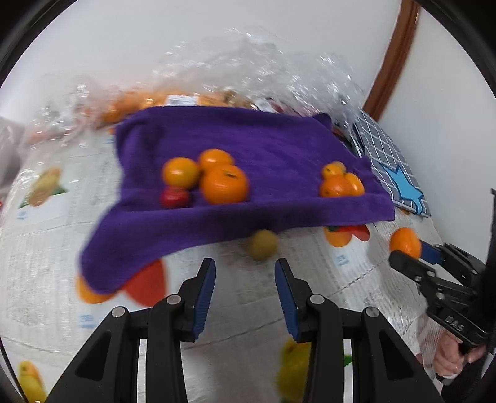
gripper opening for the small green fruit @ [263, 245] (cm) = 2.3
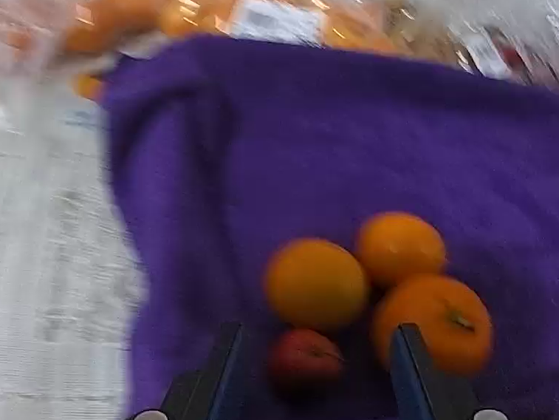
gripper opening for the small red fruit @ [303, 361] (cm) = 2.4
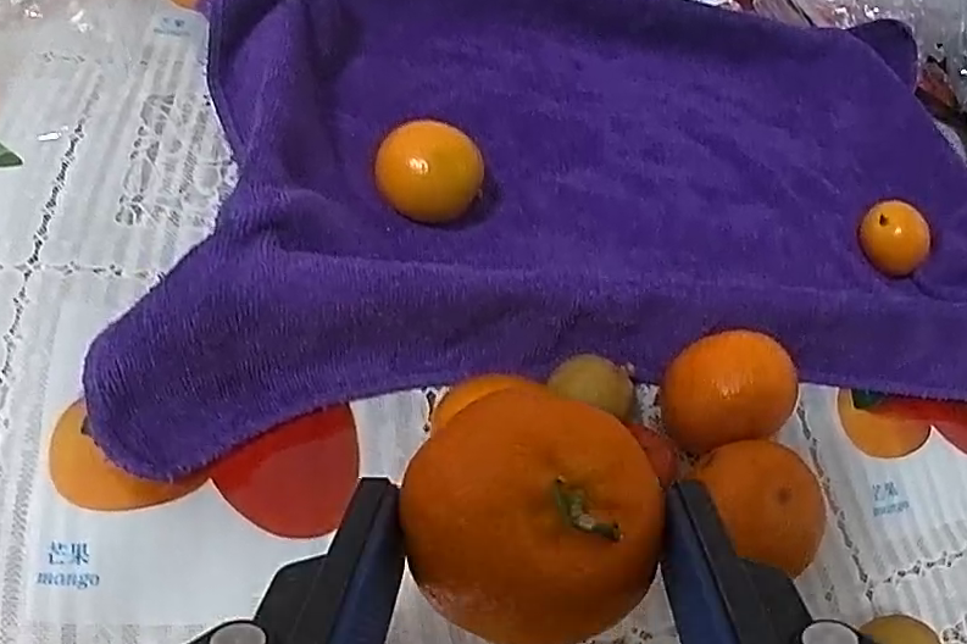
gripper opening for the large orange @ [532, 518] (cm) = 4.0
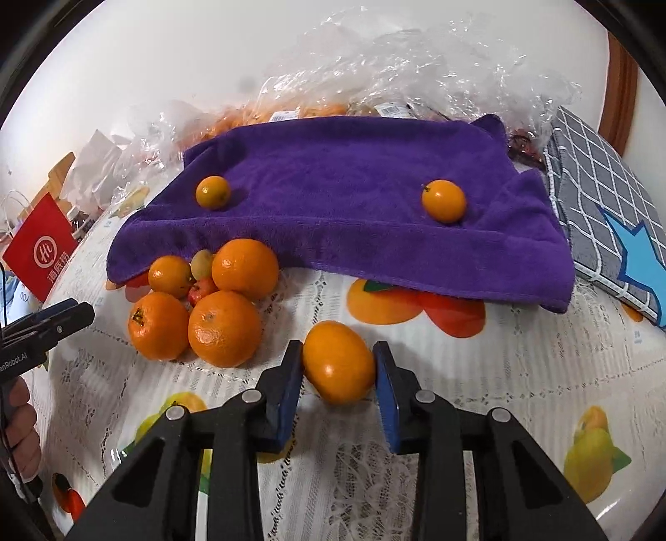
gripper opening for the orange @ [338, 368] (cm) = 2.9
